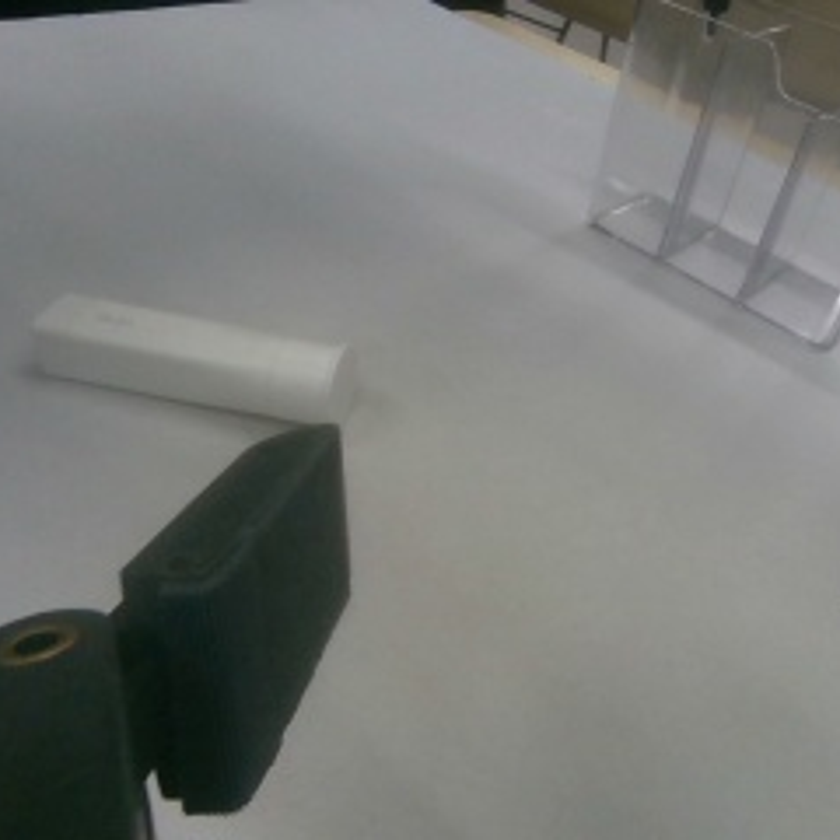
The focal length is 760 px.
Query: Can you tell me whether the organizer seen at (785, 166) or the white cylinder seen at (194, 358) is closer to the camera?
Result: the white cylinder
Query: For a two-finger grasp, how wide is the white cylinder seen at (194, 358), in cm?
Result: about 2.4cm
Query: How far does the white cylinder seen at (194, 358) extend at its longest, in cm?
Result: about 9.2cm
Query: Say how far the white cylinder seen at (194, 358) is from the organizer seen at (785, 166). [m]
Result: about 0.220m
